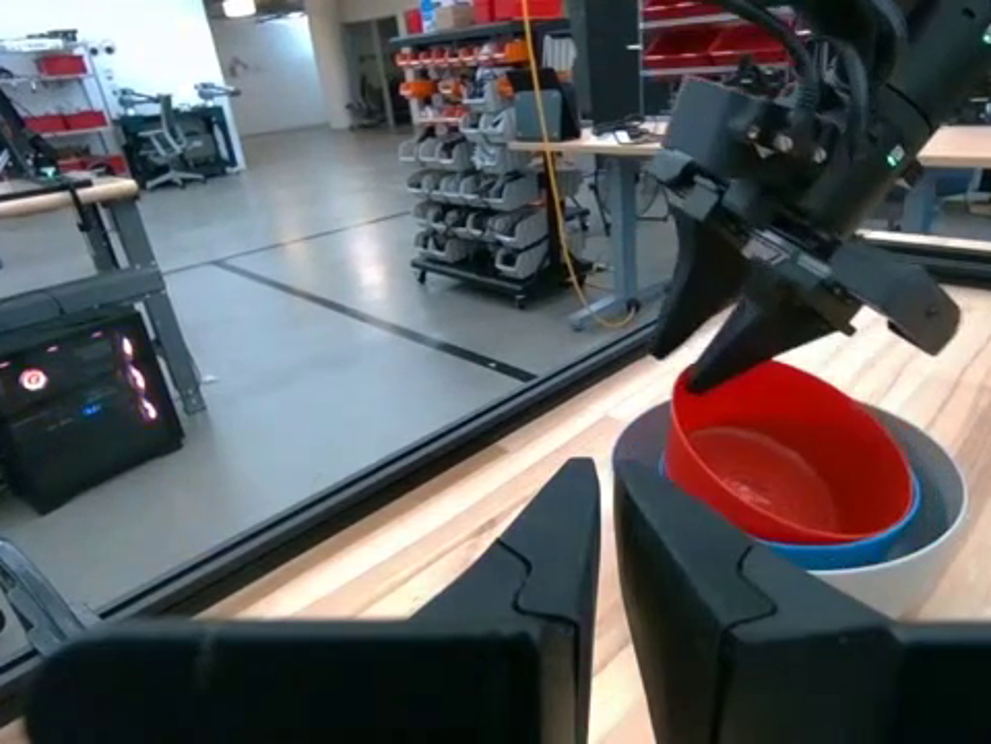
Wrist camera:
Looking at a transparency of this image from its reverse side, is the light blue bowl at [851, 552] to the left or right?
Left.

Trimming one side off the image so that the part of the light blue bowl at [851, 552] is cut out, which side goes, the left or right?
Right.

